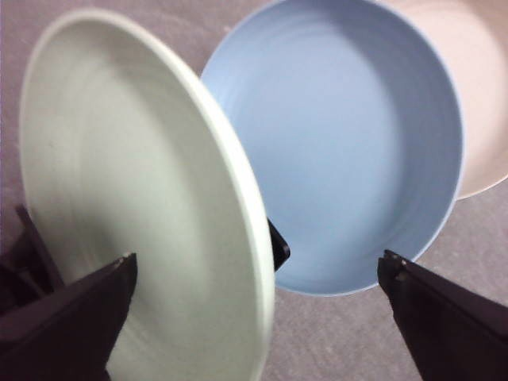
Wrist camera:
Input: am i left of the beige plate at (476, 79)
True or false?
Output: true
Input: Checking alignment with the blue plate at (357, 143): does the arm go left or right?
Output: right
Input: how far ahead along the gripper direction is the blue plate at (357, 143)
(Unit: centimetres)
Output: approximately 12.2 centimetres
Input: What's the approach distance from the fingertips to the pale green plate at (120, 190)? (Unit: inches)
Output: approximately 2.8 inches
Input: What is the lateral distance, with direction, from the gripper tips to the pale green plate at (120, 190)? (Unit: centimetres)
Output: left by 7.7 centimetres
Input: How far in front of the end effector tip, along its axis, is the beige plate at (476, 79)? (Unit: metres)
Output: approximately 0.222 metres
